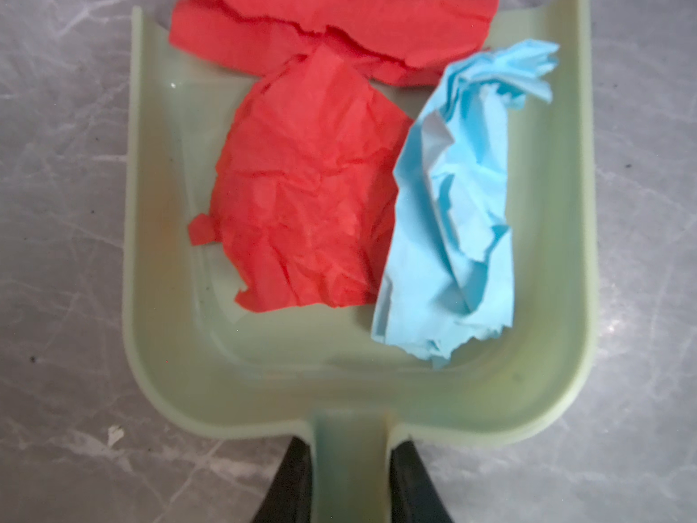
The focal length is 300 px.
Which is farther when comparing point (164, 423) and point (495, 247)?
point (164, 423)

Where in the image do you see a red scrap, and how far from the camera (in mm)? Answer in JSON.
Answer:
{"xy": [304, 188], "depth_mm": 87}

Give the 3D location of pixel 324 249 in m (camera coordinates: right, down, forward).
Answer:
(-0.007, -0.003, 0.088)

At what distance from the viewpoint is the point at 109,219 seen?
10.6 cm

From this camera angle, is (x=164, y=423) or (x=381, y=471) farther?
(x=164, y=423)

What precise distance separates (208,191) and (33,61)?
0.255 ft

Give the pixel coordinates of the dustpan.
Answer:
(258,379)

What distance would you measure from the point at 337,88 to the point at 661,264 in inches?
4.40

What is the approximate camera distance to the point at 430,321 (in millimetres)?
83

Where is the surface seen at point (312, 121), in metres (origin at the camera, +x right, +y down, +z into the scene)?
(-0.011, -0.038, 0.087)

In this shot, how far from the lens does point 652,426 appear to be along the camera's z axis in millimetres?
95

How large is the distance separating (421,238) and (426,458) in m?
0.070

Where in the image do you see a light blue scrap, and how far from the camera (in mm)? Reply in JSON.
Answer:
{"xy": [448, 216], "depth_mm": 75}

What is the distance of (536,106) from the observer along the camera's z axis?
0.090 m

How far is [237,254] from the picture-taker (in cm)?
9.0

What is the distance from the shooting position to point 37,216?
0.108m

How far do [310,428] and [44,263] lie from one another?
0.111m

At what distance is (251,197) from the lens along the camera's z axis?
8.7cm

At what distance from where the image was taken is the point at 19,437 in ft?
0.368
